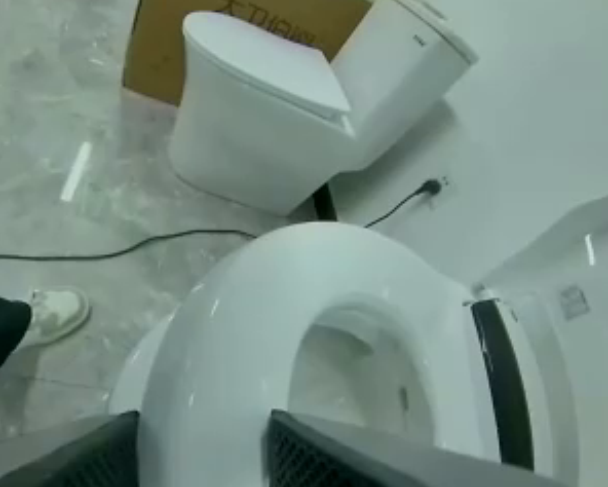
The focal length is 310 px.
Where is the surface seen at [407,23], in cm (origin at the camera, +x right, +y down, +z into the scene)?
(27.7, -52.5, 69.8)

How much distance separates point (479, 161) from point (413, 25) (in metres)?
0.346

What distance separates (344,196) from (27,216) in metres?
0.974

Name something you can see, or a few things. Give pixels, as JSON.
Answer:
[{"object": "white toilet seat", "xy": [218, 321]}]

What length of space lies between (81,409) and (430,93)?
103.5cm

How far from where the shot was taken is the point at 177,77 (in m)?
0.993

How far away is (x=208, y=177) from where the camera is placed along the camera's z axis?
89.0 centimetres

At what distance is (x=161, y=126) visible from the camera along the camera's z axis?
0.982 metres

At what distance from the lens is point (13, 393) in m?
0.374

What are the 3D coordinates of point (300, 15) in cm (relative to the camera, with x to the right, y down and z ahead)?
(3.0, -73.2, 91.1)

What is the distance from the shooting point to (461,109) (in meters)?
0.798

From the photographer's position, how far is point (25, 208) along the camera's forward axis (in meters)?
0.552

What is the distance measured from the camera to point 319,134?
2.588 ft

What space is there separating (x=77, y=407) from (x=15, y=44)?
4.504 feet

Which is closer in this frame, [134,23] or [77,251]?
[77,251]

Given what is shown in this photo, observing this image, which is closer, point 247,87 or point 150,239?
point 247,87

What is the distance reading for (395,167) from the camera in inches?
37.52
